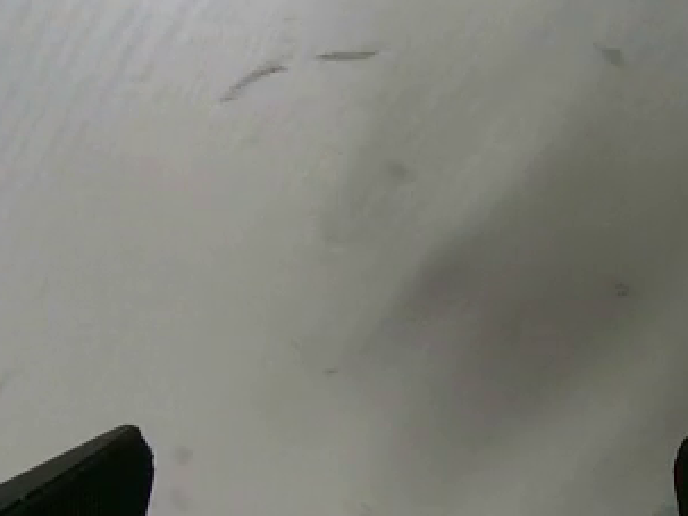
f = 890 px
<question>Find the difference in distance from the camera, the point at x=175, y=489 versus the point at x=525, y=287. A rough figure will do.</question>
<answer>5 cm.</answer>
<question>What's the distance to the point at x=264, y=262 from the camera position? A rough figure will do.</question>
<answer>21 cm.</answer>
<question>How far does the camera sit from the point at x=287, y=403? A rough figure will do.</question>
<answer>22 cm.</answer>
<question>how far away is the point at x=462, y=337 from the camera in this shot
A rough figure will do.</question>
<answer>21 cm.</answer>
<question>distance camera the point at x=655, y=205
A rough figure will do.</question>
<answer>18 cm.</answer>
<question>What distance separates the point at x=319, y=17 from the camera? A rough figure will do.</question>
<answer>19 cm.</answer>
